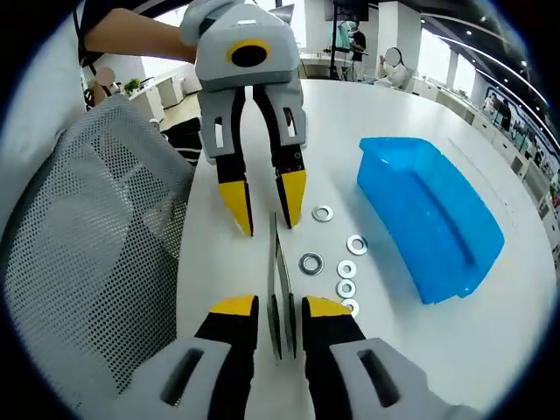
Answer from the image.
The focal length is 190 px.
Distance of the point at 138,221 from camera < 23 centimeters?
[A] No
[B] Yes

B

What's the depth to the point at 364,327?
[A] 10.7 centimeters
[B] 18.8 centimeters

A

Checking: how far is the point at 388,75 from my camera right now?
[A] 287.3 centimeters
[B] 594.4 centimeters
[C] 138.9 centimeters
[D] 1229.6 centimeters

C

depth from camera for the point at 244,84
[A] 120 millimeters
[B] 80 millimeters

A

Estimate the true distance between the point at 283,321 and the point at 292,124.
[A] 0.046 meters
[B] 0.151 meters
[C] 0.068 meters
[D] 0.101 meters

B

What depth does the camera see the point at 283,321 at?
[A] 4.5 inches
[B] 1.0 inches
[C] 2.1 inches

A

